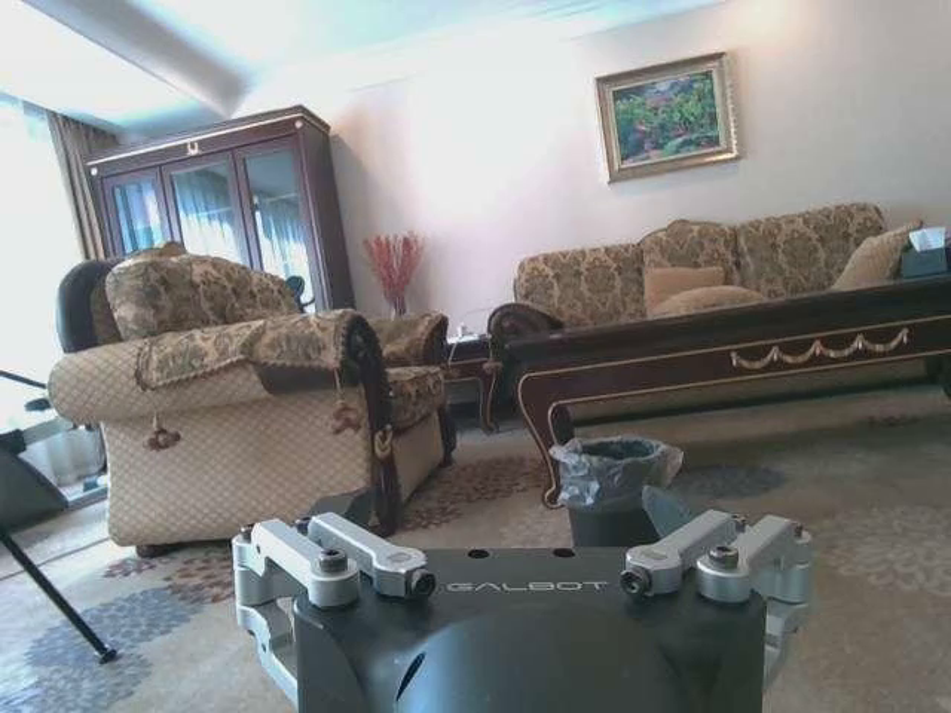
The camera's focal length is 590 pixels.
In reality, the framed painting near [669, 115] is 0.79 metres wide.
Out of the trash bin near [605, 471] and the framed painting near [669, 115], closest to the camera is the trash bin.
The 3D distance between the framed painting near [669, 115] and the trash bin near [605, 471] comes to 3.16 metres.
